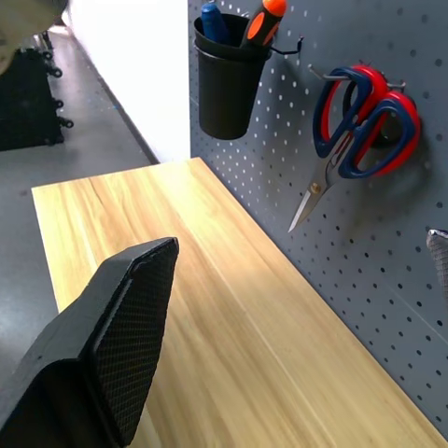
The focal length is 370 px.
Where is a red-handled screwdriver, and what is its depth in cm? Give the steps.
Pixel: (264, 22)
Endpoints: (250, 17), (276, 30)
Size in the image = sqrt((276 - 250)^2 + (30 - 17)^2) = 29 px
True size ≈ 2.6 cm
Distance from the camera = focal length * true size / size in the image = 370 * 2.6 / 29 = 33.2 cm
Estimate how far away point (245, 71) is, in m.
0.366
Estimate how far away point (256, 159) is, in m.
0.539
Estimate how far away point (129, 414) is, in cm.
7.0
